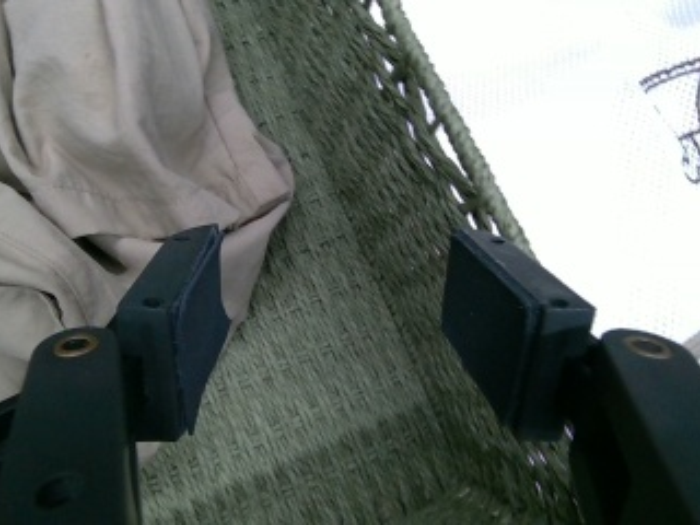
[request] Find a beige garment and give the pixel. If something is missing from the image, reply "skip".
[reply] [40, 143]
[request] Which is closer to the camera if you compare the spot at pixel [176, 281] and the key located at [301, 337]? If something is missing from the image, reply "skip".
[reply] skip
